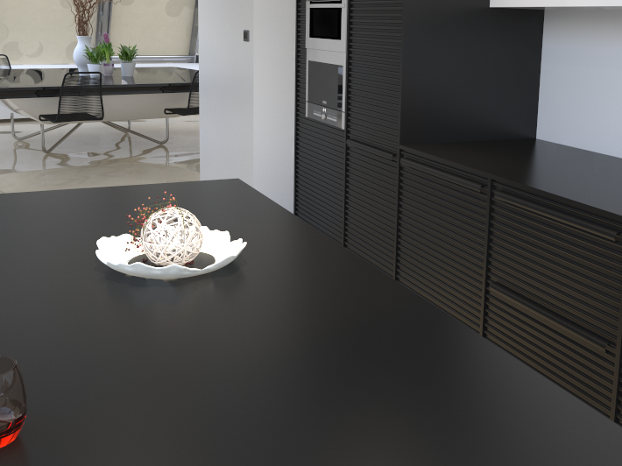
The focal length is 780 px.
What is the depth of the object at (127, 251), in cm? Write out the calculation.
Edges: (97, 257), (246, 243)
Actual size ≈ 35.6 cm
Apparent size = √((246 - 97)² + (257 - 243)²) = 150 px
Depth = focal length · actual size / apparent size = 780 · 35.6 / 150 = 185.1 cm
